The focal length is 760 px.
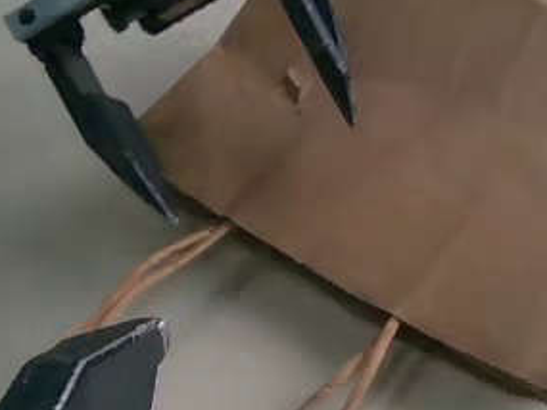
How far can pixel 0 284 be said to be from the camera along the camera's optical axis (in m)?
0.292

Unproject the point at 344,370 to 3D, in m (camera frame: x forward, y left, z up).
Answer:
(0.244, -0.023, -0.055)

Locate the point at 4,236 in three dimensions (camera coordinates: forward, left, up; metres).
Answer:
(0.309, 0.105, -0.013)

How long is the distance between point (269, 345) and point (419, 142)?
97mm

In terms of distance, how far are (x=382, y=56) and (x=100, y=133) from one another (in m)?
0.117

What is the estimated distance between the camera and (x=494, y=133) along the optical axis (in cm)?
27.9

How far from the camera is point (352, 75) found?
1.026ft

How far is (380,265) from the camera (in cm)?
26.5

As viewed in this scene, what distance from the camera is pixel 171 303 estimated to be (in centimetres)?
27.5

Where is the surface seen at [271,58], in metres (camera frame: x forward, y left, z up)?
(0.326, 0.000, 0.061)

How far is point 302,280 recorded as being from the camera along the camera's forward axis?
276 mm

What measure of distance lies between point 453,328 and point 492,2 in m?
0.138

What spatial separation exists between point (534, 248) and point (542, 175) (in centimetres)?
2.9

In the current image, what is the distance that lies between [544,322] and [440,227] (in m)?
0.051

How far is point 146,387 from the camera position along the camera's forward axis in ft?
0.306

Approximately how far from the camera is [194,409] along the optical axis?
0.802 ft

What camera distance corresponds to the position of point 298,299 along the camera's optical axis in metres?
0.270

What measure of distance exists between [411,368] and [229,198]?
10.0cm
